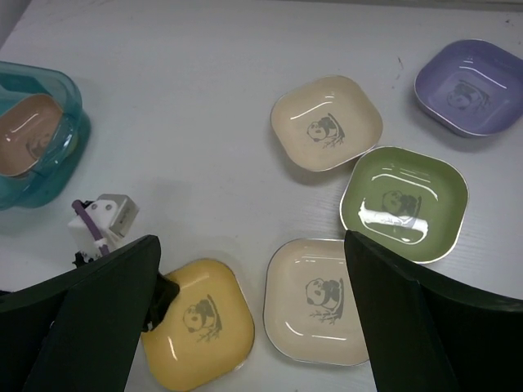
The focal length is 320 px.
If the green plate at (405, 198) were pushed to the right in the image, would it end up nearer the photo's centre? no
Reading the photo right to left like a line of Arabic text, do you come to the green plate at (405, 198) after or before the photo's centre? before
